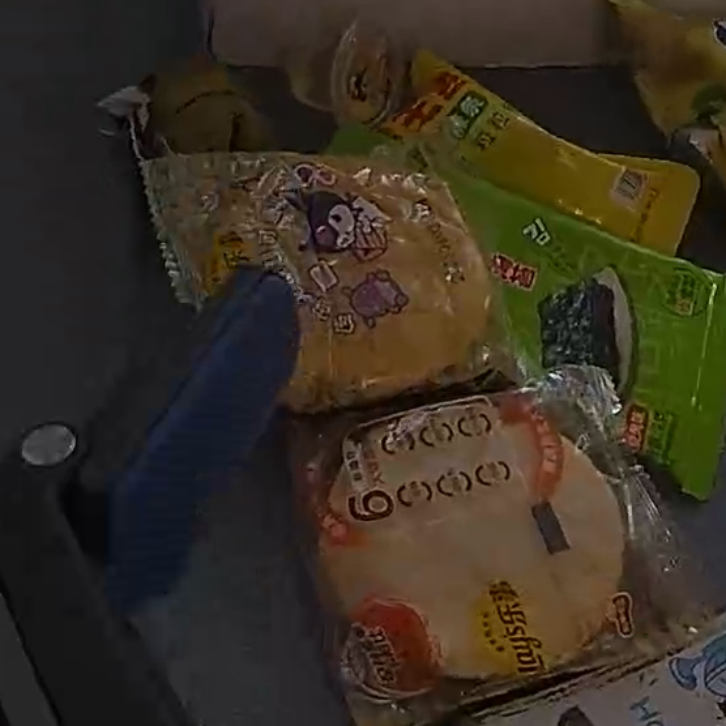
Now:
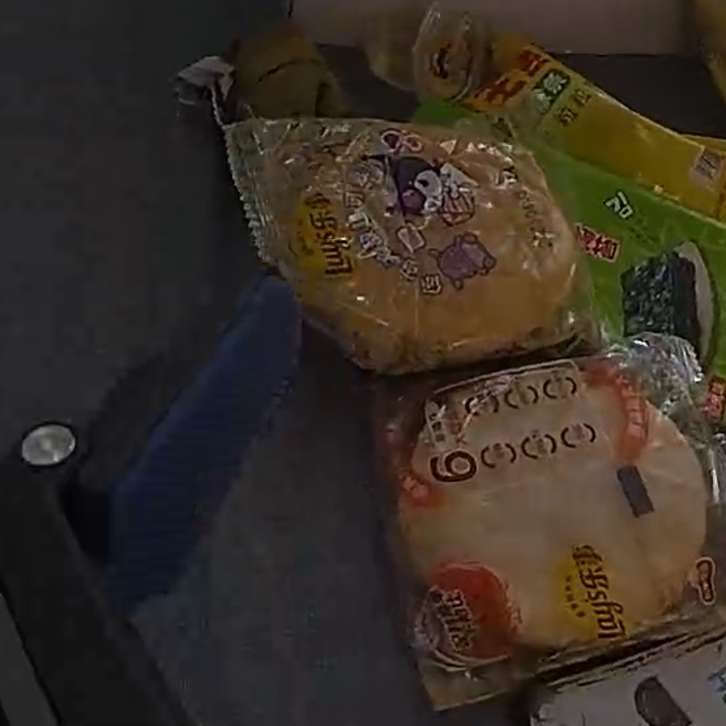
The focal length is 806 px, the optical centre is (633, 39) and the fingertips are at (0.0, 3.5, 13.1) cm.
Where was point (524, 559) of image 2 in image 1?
[442, 595]
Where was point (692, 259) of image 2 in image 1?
[611, 285]
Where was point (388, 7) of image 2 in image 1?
[309, 22]
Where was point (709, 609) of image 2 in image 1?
[628, 641]
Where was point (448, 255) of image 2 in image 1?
[360, 293]
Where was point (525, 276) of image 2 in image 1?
[438, 312]
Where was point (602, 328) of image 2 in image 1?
[519, 360]
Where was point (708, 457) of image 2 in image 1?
[623, 491]
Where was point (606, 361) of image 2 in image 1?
[521, 396]
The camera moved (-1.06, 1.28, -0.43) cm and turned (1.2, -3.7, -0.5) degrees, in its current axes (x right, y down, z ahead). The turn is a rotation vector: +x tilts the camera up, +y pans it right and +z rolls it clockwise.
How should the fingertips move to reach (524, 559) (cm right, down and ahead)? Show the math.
Match in image 1: (442, 595)
Lens distortion: too large to triangulate
Depth by eye ~ 14.8 cm
Right of the camera ~ -2.4 cm
Down from the camera ~ 11.3 cm
From the fingertips = (right, down, depth) - fingertips = (-2.4, 11.3, 14.8) - (0.0, 3.5, 13.1) = (-2.4, 7.8, 1.7) cm
Between the fingers? no
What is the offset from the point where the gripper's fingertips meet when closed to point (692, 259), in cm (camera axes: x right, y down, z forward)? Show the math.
Match in image 1: (611, 285)
Lens distortion: small
With the camera's turn undone = (611, 285) rotated by (-1.2, 3.7, 0.5) degrees = (661, 304)
Disparity in y = 304 - 259 = 45 px
Pixels from centre = 304 - 39 = 265 px
Depth = (focal length * move down - pixels from centre * move ahead) / disparity = (806 * 1.28 - 265 * (-0.43)) / 45 = (1031.68 - (-113.95)) / 45 = 1145.63 / 45 = 25.5 cm
Right of the camera ~ 1.9 cm
Down from the camera ~ 7.2 cm
From the fingertips = (right, down, depth) - fingertips = (1.9, 7.2, 25.5) - (0.0, 3.5, 13.1) = (1.9, 3.7, 12.4) cm
Between the fingers? no
